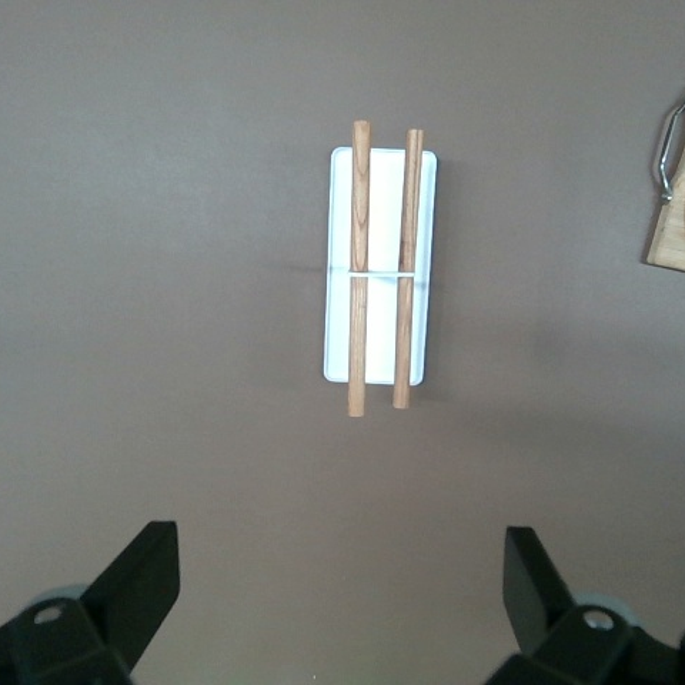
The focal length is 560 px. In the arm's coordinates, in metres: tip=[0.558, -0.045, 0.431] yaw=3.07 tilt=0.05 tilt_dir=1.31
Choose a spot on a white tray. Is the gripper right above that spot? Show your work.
White tray: pixel (387, 163)
Where the gripper would land: (368, 373)
Gap right in the image ~ 0.020 m
Gap up in the image ~ 0.188 m
Image right, in the arm's axes = (cos(yaw), sin(yaw)) = (cos(3.07), sin(3.07)) = (-0.997, 0.072)
Image up, in the arm's axes = (-sin(yaw), cos(yaw)) = (-0.072, -0.997)
Move = gap right * image right + gap up * image up = 0.020 * (-0.997, 0.072) + 0.188 * (-0.072, -0.997) = (-0.033, -0.186) m
Goal = tip + move = (0.558, -0.045) + (-0.033, -0.186) = (0.525, -0.231) m
Distance to move = sqrt((-0.033)**2 + (-0.186)**2) = 0.189 m
Lined up (within 0.02 m)? 0.189 >= 0.02, so no
